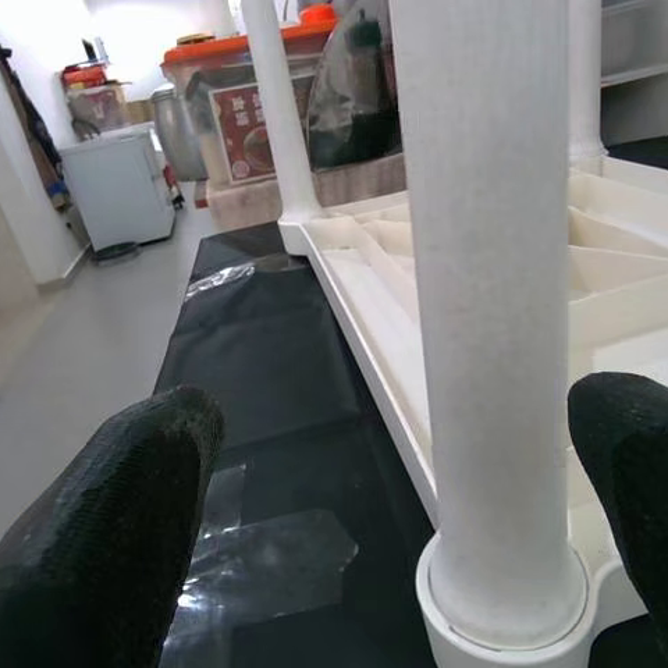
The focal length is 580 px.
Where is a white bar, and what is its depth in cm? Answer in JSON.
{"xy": [482, 63], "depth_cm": 11.2}
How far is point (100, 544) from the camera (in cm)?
6.3
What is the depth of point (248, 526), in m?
0.281
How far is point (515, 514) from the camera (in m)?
0.153
